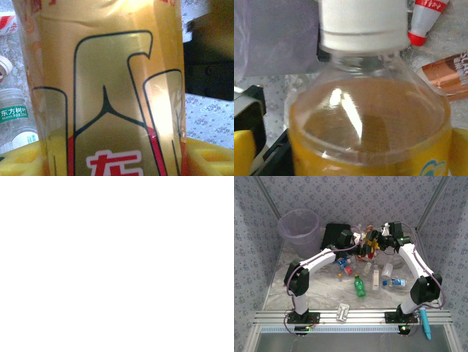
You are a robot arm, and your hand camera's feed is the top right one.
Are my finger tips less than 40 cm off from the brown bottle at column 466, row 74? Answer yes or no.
yes

